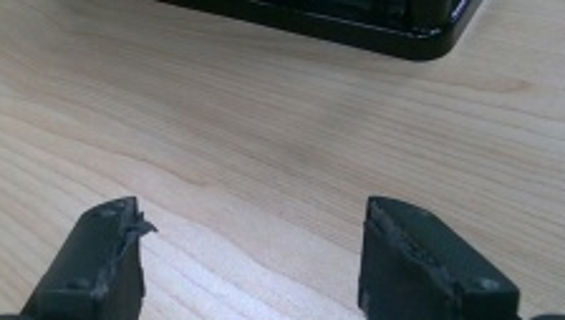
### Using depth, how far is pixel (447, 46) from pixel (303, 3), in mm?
66 millimeters

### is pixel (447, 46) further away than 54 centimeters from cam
No

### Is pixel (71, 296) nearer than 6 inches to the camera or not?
Yes

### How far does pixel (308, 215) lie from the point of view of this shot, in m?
0.20 meters

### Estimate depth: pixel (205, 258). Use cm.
20 centimeters

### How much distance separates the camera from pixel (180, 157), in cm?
23 centimeters

